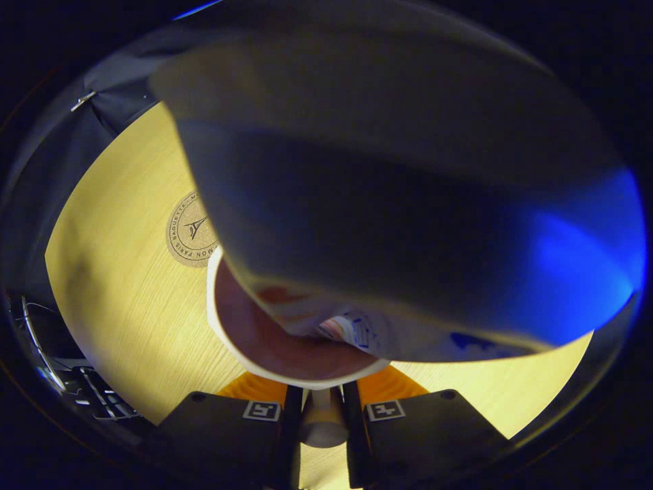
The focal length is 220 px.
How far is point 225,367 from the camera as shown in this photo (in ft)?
0.470

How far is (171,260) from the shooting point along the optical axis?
0.173m

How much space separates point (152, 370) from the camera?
135 millimetres

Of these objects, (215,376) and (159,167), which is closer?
(215,376)

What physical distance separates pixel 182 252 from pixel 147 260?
52mm

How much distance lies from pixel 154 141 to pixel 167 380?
37.9 cm

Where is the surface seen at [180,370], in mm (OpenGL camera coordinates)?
(-136, -133, -139)

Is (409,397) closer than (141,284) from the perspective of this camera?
Yes

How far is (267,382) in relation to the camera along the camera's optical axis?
0.268ft

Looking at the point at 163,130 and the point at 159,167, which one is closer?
the point at 159,167

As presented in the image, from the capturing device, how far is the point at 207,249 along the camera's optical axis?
17.6 centimetres

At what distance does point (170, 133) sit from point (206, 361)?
1.168ft

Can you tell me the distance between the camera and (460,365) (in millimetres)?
139

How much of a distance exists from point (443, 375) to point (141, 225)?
1.158 ft

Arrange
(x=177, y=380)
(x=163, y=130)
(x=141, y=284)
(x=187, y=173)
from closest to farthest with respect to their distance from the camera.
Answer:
(x=177, y=380), (x=141, y=284), (x=187, y=173), (x=163, y=130)

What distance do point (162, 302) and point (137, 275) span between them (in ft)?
0.177

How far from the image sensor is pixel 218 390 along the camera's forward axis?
0.443ft

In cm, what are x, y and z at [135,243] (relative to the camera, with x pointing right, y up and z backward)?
(-21.6, 0.4, -17.9)

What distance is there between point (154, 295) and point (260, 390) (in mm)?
166

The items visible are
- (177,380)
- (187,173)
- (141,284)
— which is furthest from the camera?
(187,173)

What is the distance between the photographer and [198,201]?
192 millimetres

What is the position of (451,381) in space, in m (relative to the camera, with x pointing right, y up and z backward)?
(0.114, -0.135, -0.134)

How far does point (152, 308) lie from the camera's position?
0.158 meters
